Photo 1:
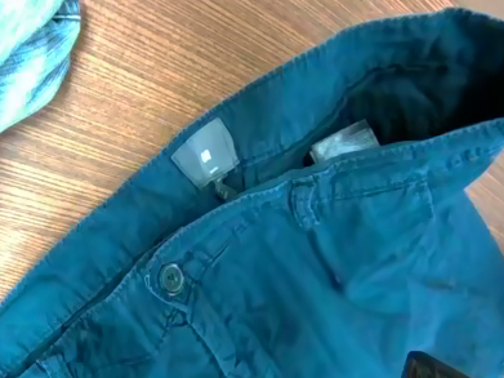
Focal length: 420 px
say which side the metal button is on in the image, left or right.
left

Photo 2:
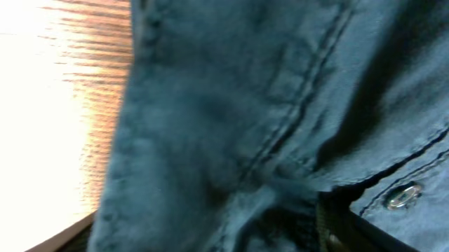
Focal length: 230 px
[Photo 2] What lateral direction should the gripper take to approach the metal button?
right

